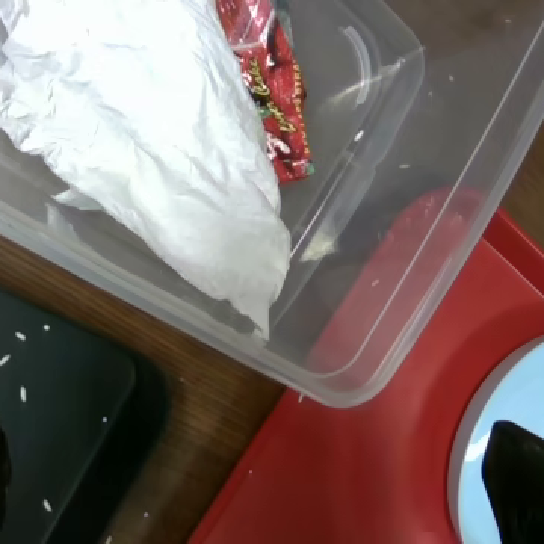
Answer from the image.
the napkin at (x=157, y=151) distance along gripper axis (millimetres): 119
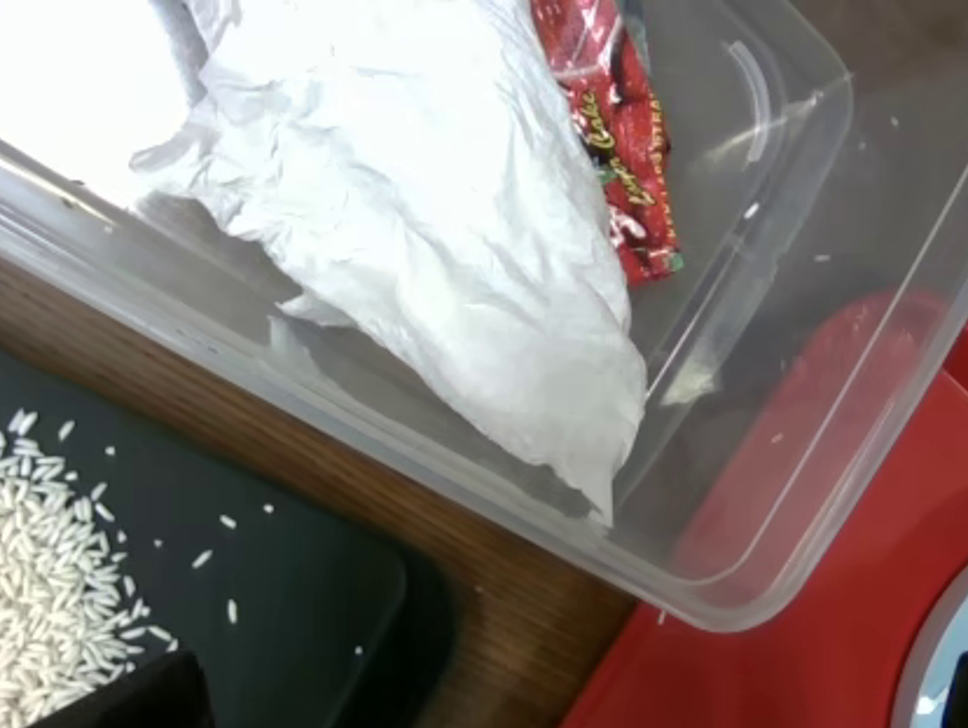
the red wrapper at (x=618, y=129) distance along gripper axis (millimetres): 174
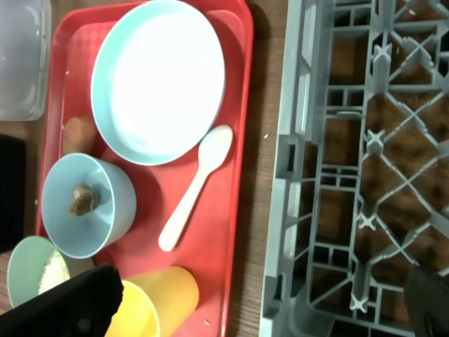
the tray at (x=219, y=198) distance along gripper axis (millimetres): 211
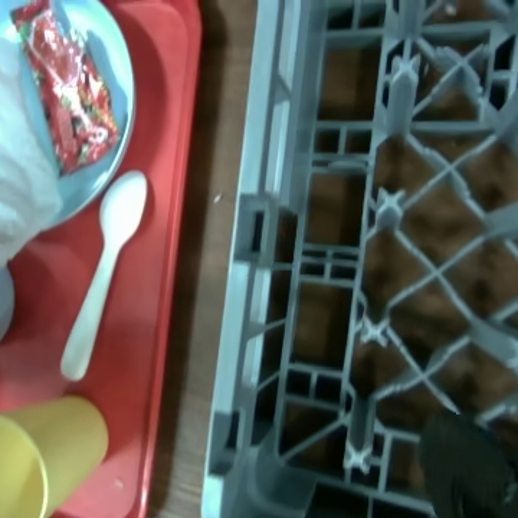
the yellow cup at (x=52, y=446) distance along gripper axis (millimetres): 132
